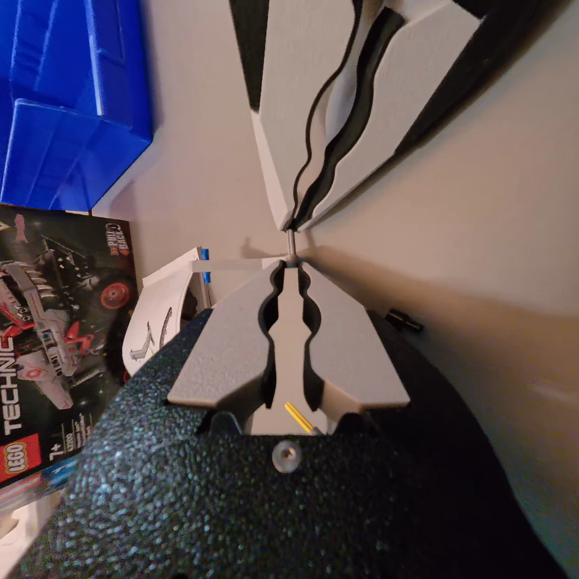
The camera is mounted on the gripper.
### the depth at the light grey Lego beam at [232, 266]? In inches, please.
6.5 inches

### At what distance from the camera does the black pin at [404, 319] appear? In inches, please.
4.6 inches

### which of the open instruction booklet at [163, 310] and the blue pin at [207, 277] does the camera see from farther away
The open instruction booklet

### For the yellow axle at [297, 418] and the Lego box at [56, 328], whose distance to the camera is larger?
The Lego box

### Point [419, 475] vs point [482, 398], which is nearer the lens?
Point [419, 475]

